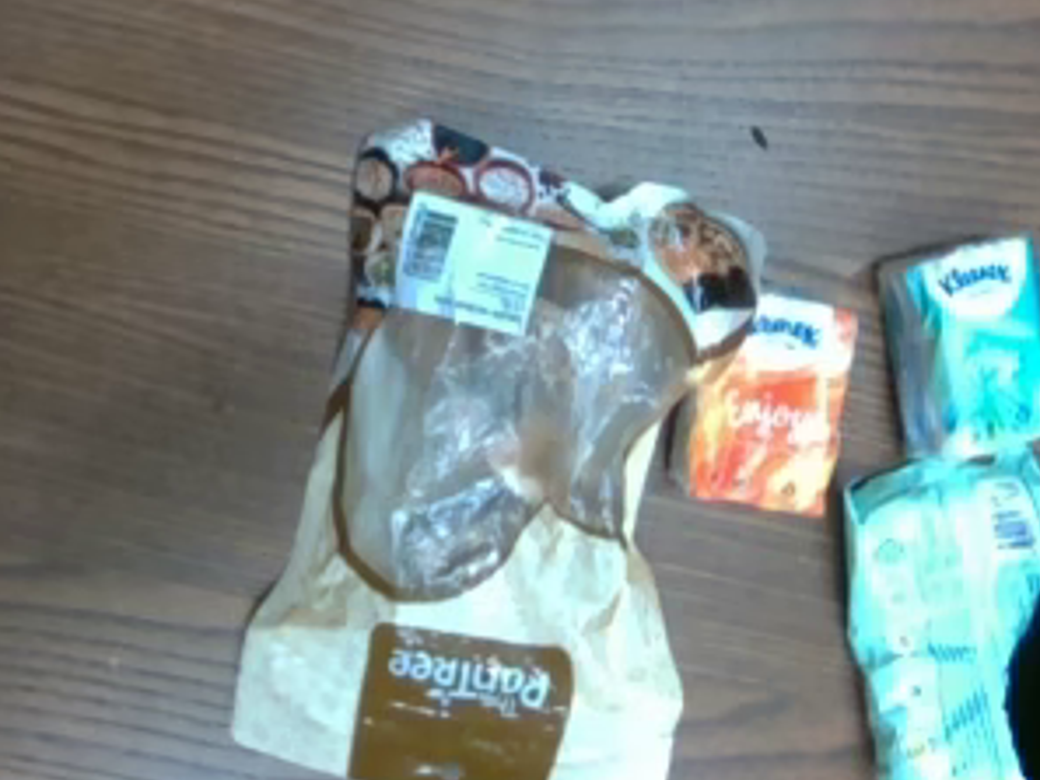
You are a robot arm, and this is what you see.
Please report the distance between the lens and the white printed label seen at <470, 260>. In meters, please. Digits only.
0.377
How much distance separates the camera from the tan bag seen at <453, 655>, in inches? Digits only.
14.8
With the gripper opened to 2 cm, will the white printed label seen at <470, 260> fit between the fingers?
No.
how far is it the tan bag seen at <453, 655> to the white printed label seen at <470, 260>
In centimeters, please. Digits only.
13.1
